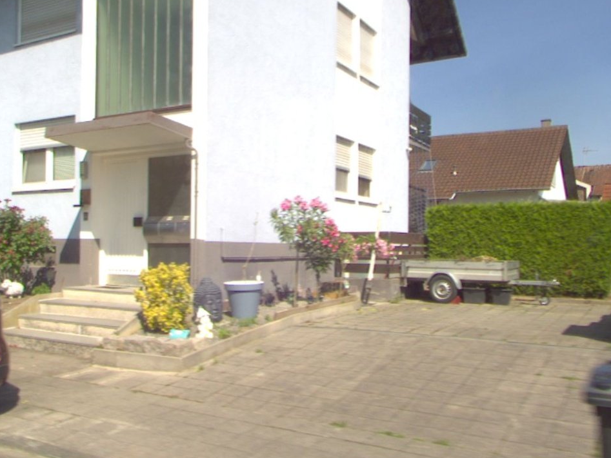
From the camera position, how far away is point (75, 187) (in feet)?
37.3

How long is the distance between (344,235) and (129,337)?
4908mm

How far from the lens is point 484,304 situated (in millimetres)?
12692

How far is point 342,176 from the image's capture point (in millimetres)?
14383

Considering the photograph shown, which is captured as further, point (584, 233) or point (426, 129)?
point (426, 129)

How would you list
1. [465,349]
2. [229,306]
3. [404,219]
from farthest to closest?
[404,219]
[229,306]
[465,349]

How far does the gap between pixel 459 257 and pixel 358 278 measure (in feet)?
8.13

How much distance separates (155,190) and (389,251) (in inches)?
166

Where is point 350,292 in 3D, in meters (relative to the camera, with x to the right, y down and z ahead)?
(0.89, 1.26, 13.20)

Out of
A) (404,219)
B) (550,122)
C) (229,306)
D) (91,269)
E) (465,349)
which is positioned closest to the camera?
(465,349)

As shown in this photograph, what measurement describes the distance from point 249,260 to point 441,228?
5671 mm

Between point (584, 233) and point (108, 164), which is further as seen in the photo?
point (584, 233)

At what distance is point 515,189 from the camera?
2733 cm

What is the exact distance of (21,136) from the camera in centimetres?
1230

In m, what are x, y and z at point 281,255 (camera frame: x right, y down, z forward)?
(-0.45, 0.46, 11.49)

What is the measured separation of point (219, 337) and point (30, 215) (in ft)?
19.9

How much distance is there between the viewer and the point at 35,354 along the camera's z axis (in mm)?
8199

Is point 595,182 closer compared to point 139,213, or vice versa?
point 139,213

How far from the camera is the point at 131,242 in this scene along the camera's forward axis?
10583 millimetres

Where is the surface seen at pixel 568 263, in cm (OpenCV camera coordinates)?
(525, 67, 1330)

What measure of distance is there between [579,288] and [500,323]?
420 cm

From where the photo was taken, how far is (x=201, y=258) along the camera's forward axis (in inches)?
375

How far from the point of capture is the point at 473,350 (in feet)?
25.4
